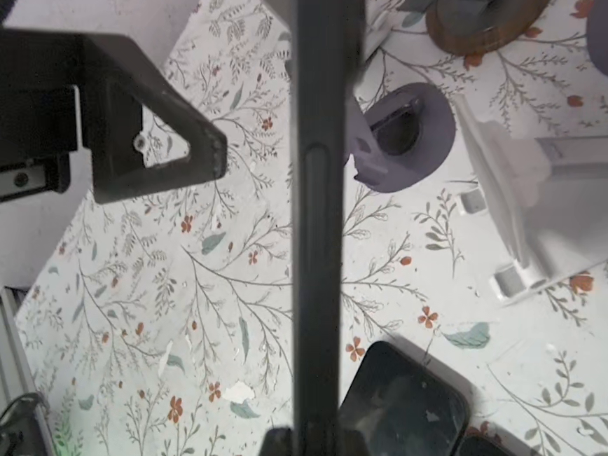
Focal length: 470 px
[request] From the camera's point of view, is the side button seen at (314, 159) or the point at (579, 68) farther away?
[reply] The point at (579, 68).
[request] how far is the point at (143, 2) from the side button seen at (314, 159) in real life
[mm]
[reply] 701 mm.
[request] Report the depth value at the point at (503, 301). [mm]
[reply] 263 mm.
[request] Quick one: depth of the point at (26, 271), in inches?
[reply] 28.0 in.
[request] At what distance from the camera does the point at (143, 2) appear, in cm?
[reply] 65.8 cm.
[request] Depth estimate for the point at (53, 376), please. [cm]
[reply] 54.3 cm.
